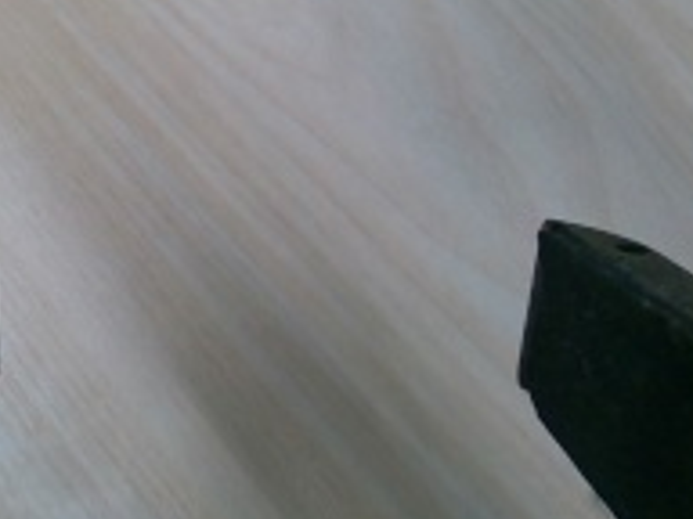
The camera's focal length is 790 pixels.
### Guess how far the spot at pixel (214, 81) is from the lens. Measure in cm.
14.8 centimetres.

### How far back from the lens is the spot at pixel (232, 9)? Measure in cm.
15.0 centimetres.

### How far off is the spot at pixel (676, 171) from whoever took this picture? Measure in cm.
15.9 centimetres.

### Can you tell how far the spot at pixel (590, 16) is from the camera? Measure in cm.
16.1 centimetres.

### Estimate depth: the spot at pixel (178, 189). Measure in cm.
14.6 centimetres.

